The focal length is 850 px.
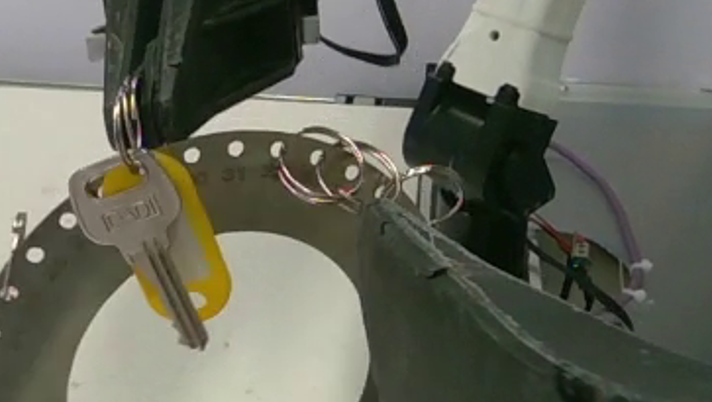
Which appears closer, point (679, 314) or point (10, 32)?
point (679, 314)

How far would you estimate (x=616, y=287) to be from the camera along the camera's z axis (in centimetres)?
65.1

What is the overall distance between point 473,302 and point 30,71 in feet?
3.140

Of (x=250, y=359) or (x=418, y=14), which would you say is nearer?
(x=250, y=359)

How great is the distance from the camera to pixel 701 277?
0.666m

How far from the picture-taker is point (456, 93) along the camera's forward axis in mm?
564

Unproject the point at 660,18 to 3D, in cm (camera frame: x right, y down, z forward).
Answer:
(27.9, -17.4, 85.6)

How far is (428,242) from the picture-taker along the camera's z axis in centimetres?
12.0

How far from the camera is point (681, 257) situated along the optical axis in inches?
26.95

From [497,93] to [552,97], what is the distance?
41 millimetres

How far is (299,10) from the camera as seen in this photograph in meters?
0.270

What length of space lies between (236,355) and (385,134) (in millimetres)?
305

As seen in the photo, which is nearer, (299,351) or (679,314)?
(299,351)

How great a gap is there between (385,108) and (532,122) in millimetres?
306

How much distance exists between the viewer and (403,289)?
0.123 m

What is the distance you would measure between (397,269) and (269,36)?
14.5cm

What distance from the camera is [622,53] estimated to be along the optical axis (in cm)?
88.0

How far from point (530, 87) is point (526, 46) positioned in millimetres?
25

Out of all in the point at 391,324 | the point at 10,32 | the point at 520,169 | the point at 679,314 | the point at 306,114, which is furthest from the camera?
the point at 10,32

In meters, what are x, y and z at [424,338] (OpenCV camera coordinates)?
(0.008, 0.017, 0.112)

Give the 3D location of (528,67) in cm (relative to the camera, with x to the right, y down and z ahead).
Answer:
(10.2, -8.2, 54.4)

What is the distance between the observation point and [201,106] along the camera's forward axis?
0.728 ft

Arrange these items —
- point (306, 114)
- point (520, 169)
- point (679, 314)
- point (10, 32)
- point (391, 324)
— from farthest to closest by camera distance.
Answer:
point (10, 32)
point (306, 114)
point (679, 314)
point (520, 169)
point (391, 324)
